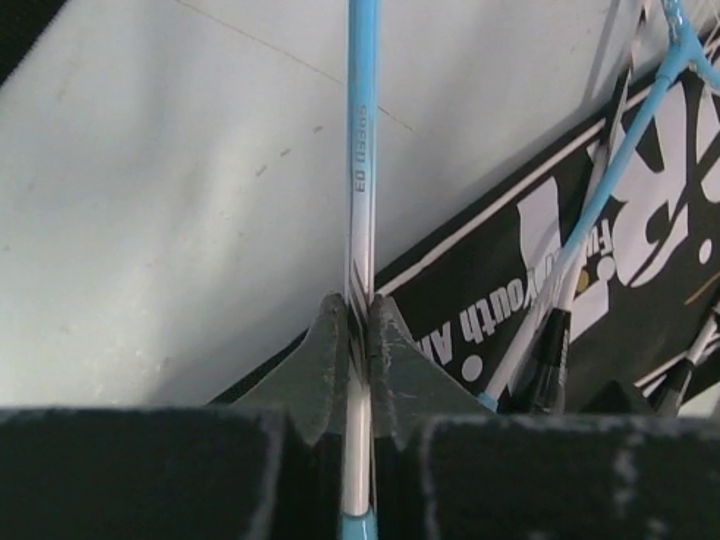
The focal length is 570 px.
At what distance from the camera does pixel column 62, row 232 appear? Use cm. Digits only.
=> 16.7
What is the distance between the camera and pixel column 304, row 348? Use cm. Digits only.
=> 10.8
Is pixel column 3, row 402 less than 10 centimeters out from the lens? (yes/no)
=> no
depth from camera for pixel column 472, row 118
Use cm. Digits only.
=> 24.5
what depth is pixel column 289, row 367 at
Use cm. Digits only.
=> 9.9
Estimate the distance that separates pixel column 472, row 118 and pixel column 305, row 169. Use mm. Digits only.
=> 84
